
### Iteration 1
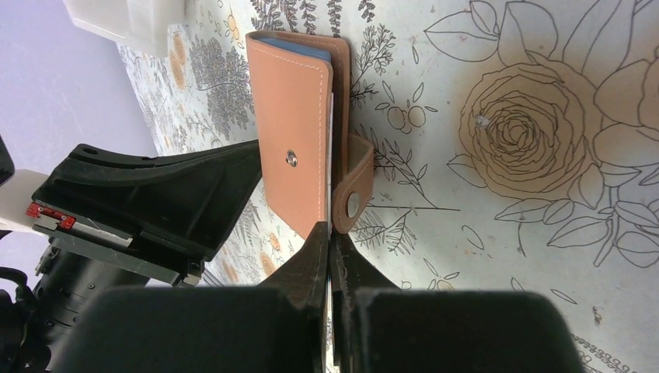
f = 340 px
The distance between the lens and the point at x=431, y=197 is 135 millimeters.
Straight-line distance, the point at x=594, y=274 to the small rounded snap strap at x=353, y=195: 85 millimeters.
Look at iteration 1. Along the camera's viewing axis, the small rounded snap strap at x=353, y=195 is 144 millimeters out.
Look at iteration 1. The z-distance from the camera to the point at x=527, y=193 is 103 millimeters.

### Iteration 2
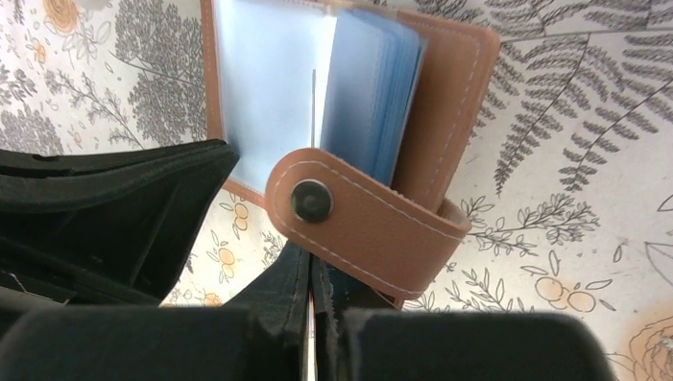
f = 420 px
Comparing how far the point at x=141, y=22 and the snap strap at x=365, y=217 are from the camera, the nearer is the snap strap at x=365, y=217.
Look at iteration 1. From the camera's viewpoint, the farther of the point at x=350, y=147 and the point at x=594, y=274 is the point at x=350, y=147.
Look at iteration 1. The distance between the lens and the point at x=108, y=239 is 190 millimeters.
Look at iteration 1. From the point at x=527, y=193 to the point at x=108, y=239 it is 209 millimeters.
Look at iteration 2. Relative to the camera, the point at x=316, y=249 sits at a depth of 114 millimeters.
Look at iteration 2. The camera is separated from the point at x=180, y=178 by 180 millimeters.
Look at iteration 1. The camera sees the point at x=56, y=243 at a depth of 177 millimeters.
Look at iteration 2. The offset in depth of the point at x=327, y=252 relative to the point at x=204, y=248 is -146 millimeters.
